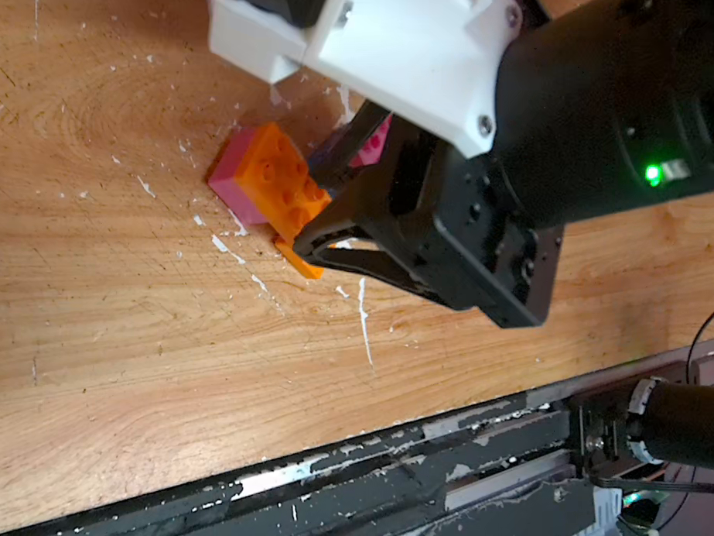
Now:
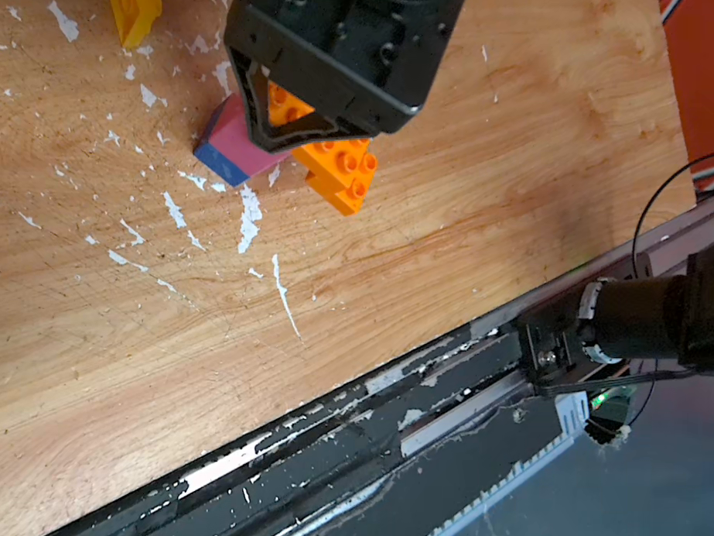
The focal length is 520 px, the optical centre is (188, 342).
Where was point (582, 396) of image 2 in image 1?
[616, 491]
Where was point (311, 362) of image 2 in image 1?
[378, 394]
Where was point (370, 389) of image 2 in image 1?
[426, 435]
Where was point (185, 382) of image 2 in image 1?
[259, 383]
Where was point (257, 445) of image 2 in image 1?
[312, 464]
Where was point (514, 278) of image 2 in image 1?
[574, 357]
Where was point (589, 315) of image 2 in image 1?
[639, 410]
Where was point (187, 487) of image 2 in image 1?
[240, 490]
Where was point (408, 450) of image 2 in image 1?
[451, 504]
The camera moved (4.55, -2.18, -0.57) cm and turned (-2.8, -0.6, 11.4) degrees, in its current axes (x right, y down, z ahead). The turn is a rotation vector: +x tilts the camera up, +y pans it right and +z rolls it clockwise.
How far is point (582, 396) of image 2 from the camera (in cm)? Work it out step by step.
Match in image 1: (616, 491)
Lens distortion: small, but non-square pixels can throw off triangulation
Estimated depth ≈ 45.2 cm
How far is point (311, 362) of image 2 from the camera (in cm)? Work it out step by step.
Match in image 1: (378, 394)
Lens distortion: small
With the camera's turn undone = (378, 394) rotated by (2.8, 0.6, -11.4) degrees = (388, 330)
Disparity in x = 388 - 311 = 77 px
Pixels from centre = 388 - 188 = 200 px
Depth = (focal length * move right - pixels from centre * move ahead) / disparity = (520 * 4.55 - 200 * (-0.57)) / 77 = (2366 - (-114)) / 77 = 2480 / 77 = 32.2 cm
